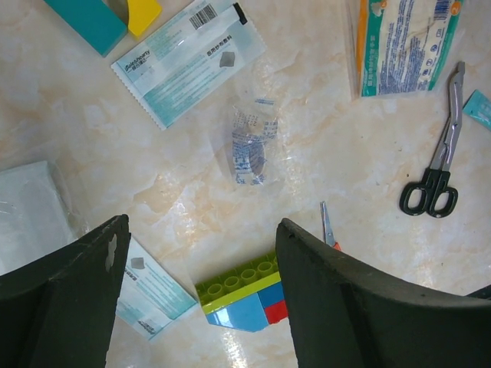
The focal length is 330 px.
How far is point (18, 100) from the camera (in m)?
0.232
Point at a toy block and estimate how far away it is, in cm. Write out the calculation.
Position in the image: (242, 316)
Edge pixels: (222, 326), (263, 309)
Apparent size = sqrt((263 - 222)^2 + (326 - 309)^2) = 44 px
True size: about 3.8 cm
Distance = focal length * true size / apparent size = 330 * 3.8 / 44 = 28.5 cm
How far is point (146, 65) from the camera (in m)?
0.240
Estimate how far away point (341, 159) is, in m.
0.296
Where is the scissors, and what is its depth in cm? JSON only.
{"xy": [432, 187], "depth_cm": 31.8}
